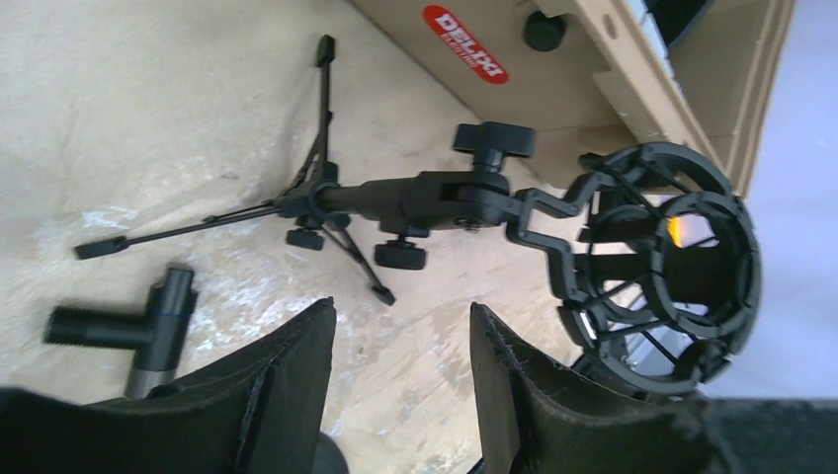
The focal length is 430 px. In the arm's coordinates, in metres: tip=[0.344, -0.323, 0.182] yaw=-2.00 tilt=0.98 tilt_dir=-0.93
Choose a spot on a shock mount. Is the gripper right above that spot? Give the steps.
Shock mount: pixel (426, 197)
Spot straight below the gripper: (263, 270)
Gap right in the picture ≈ 0.008 m
Gap up in the picture ≈ 0.040 m
Picture right, in the arm's axes = (cos(yaw), sin(yaw)) = (cos(-2.00), sin(-2.00)) = (-0.416, -0.909)
Picture up, in the arm's axes = (-sin(yaw), cos(yaw)) = (0.909, -0.416)
Move = gap right · picture right + gap up · picture up = 0.008 · (-0.416, -0.909) + 0.040 · (0.909, -0.416) = (0.033, -0.024) m
Goal = tip + move = (0.344, -0.323) + (0.033, -0.024) = (0.377, -0.347) m
Length of the move = √(0.033² + (-0.024)²) = 0.041 m
Lined up (within 0.02 m)? 0.041 ≥ 0.02, so no
